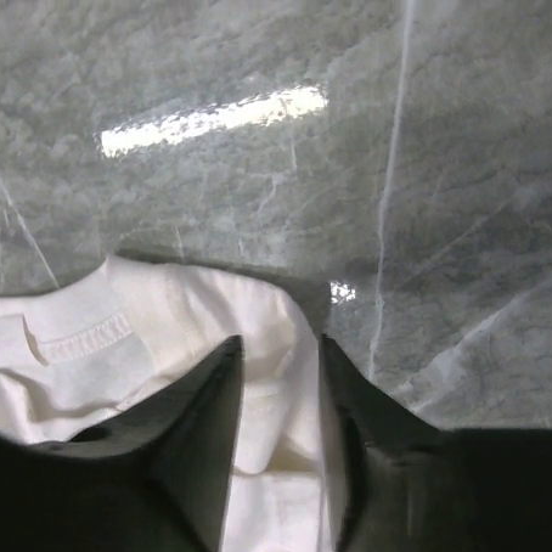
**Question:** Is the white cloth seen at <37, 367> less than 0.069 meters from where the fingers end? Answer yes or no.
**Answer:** No

